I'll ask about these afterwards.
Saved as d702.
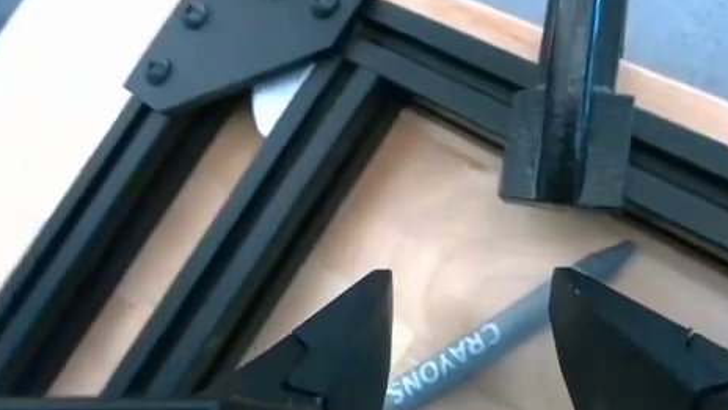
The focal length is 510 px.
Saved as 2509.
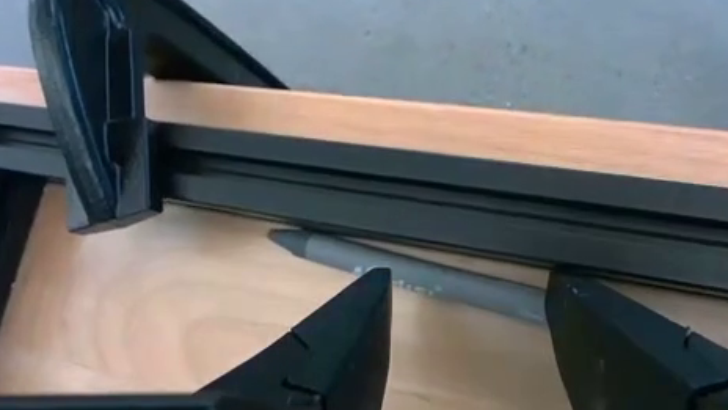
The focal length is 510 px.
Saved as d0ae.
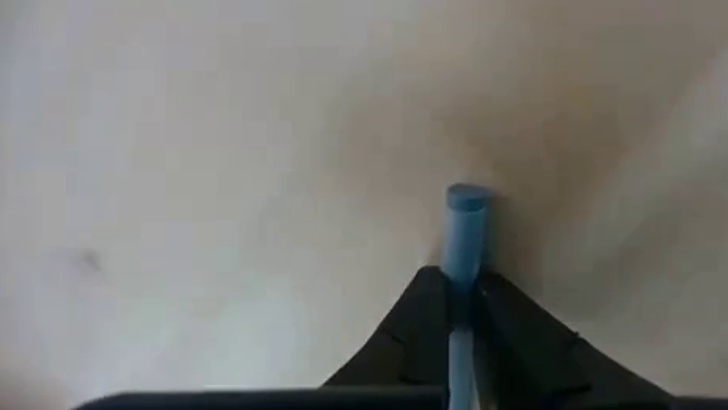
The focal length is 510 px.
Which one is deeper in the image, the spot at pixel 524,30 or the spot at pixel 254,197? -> The spot at pixel 254,197.
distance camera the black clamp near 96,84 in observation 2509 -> 13.4 cm.
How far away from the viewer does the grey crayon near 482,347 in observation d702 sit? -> 12.2 cm.
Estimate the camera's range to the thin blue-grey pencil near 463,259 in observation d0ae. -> 10.2 cm.
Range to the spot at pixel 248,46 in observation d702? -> 15.0 cm.
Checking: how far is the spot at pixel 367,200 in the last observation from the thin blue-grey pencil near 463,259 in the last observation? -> 2.5 cm.
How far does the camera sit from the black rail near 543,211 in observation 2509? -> 10.4 cm.
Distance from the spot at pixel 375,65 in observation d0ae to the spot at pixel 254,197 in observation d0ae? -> 4.3 cm.
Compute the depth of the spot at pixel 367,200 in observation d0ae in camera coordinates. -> 11.2 cm.
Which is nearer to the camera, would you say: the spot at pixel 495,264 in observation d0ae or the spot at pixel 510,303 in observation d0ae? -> The spot at pixel 510,303 in observation d0ae.
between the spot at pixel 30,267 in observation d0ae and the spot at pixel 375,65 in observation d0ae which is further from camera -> The spot at pixel 30,267 in observation d0ae.
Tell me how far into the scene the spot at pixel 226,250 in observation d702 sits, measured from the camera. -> 14.0 cm.
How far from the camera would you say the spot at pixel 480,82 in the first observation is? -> 12.5 cm.
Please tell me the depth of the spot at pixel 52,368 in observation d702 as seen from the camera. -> 17.1 cm.
